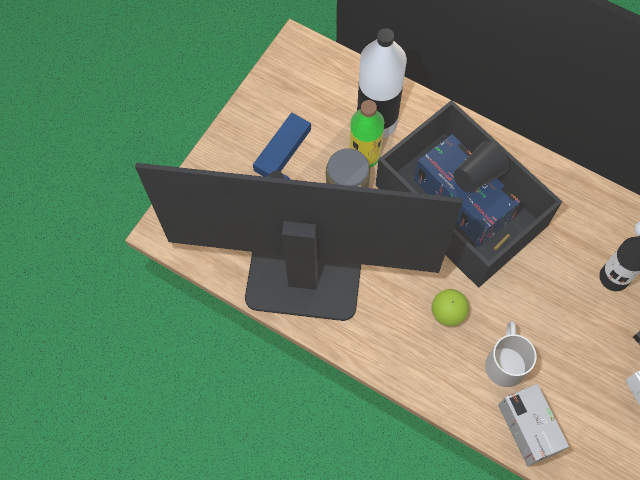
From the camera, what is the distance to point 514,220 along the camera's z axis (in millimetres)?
1806

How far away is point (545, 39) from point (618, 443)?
2.868 feet

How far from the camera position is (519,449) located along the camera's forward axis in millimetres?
1634

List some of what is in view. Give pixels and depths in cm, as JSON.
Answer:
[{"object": "box", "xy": [478, 204], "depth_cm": 172.0}]

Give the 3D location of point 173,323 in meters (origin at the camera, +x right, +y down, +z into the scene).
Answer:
(-0.425, 0.242, 2.578)

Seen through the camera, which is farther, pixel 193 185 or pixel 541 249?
pixel 541 249

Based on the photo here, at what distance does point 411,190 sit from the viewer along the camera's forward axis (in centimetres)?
170.4

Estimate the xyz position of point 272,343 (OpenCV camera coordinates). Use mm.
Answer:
(-137, 298, 2553)

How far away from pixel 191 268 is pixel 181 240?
0.13 meters

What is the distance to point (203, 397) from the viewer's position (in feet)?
8.19

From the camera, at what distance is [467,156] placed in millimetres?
1759

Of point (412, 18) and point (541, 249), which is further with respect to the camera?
point (412, 18)

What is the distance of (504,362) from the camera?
1695 millimetres

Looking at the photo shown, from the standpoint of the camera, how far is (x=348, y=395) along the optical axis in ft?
8.19

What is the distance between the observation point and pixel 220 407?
248.5 centimetres

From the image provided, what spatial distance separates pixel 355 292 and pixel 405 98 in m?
0.46

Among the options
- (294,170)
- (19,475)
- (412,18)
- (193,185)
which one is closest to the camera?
(193,185)

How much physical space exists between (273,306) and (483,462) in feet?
3.26
